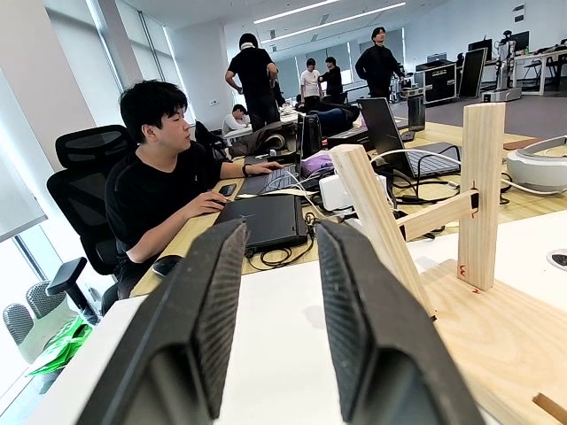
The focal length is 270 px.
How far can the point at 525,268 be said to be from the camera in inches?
14.39

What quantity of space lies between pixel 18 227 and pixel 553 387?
6.099 feet

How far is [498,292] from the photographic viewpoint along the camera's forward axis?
31.2cm

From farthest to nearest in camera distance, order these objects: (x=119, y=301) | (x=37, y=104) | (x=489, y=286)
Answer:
(x=37, y=104) → (x=119, y=301) → (x=489, y=286)

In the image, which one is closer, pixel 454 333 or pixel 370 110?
pixel 454 333

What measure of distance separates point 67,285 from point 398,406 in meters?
1.249

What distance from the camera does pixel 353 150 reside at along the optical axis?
0.241 m

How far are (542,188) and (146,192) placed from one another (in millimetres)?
1081

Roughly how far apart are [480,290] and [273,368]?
0.262 m

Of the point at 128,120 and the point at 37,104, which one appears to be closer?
the point at 128,120

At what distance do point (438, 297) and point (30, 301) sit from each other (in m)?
1.841

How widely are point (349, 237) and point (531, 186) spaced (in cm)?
70.2

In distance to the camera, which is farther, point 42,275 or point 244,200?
point 42,275

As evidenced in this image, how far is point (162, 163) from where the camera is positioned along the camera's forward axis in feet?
3.299

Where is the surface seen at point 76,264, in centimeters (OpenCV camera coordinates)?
(-82.5, 18.1, 108.6)

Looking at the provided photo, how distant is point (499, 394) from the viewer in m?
0.220

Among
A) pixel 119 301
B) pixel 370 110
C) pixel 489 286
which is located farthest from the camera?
pixel 370 110

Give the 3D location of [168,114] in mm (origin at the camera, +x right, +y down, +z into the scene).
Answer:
(-389, -362, 931)

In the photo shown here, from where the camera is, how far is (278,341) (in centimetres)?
35.4

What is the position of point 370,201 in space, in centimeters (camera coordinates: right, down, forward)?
(8.5, -1.8, 25.6)

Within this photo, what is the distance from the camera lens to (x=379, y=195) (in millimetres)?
256

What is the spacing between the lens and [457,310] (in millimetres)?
302

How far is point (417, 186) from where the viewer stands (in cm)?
70.6
